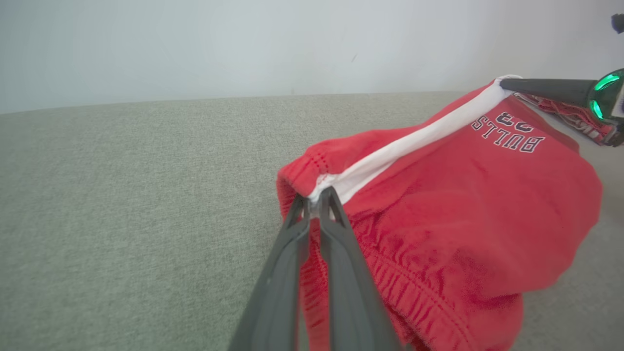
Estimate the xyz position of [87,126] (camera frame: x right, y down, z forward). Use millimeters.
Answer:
(-221, -57, 222)

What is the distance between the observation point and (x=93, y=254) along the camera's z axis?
0.441 feet

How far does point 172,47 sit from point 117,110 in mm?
179

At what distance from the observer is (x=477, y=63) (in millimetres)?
578

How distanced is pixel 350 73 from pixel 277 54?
6.32 inches

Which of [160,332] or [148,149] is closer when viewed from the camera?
[160,332]

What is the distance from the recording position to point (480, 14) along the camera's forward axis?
48.9 cm

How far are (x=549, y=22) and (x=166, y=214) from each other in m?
0.908

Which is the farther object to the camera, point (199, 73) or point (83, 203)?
point (199, 73)

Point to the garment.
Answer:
(462,204)

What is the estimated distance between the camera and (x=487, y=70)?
0.604 m

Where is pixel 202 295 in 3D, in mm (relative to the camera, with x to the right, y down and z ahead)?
(-61, 61, 129)

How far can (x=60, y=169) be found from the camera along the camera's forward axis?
0.176 m

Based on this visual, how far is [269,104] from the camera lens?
0.302 m

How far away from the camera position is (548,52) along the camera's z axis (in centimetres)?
62.0

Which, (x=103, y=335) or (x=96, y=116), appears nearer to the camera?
(x=103, y=335)

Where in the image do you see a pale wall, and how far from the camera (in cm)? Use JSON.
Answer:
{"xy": [244, 44], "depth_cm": 39.9}

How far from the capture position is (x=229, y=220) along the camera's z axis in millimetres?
165

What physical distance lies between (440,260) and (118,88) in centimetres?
51.1
